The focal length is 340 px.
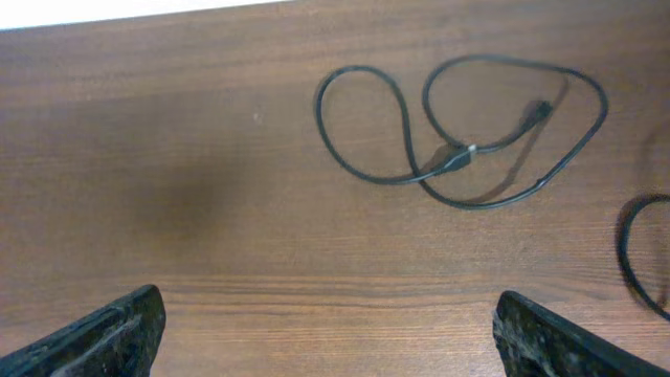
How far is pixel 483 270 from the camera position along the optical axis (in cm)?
32.5

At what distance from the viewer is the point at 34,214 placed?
0.393 meters

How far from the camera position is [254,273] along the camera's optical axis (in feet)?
1.126

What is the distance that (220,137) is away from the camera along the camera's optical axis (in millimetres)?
410

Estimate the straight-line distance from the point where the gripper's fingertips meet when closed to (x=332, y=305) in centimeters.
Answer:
24.3

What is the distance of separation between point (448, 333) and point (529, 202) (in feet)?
0.513

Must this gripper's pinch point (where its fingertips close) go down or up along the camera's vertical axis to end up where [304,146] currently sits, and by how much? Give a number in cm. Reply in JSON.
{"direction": "up", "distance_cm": 8.2}

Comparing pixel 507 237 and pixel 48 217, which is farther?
pixel 48 217

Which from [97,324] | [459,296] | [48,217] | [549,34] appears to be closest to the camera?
[97,324]

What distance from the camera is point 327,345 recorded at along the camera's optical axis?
312 mm

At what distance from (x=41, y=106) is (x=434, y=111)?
518 mm

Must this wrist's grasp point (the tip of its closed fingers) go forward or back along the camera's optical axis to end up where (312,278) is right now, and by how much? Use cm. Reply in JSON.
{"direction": "forward", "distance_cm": 24.2}

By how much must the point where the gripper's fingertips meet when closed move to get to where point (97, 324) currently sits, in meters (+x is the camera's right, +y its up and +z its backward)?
(-0.049, 0.006, 0.024)

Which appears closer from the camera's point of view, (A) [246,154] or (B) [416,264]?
(B) [416,264]

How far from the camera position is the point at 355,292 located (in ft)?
1.075

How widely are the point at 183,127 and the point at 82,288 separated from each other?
0.208 meters

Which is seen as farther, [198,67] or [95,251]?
[198,67]

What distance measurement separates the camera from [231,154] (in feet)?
1.309

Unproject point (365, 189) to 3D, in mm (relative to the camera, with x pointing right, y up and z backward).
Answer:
(36, -2, -368)

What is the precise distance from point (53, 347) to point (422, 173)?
1.128 ft

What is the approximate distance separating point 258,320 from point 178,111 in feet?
0.911

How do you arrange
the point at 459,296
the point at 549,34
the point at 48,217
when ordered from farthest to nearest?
the point at 549,34
the point at 48,217
the point at 459,296

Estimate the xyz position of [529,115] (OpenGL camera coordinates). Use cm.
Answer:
(22.4, 8.1, -38.4)

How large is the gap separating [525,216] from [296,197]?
0.236 meters

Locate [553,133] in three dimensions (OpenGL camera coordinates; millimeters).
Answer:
(245, 59, -373)

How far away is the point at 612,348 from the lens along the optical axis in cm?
6.5

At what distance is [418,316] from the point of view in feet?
1.031
